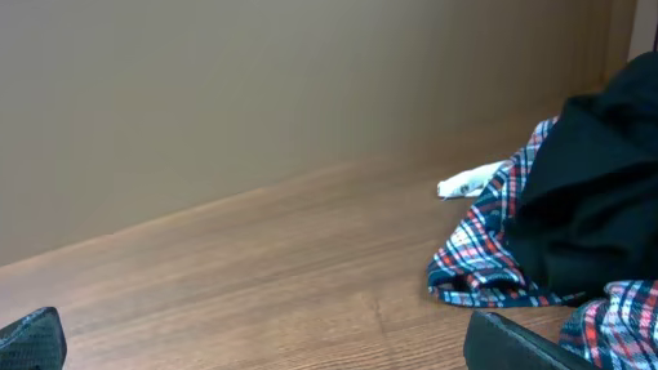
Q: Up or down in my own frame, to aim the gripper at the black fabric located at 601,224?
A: down
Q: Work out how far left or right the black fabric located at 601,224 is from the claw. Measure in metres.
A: right by 0.227 metres
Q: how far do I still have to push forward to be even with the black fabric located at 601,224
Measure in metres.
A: 0.178 metres
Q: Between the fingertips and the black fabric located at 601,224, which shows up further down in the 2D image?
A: the fingertips
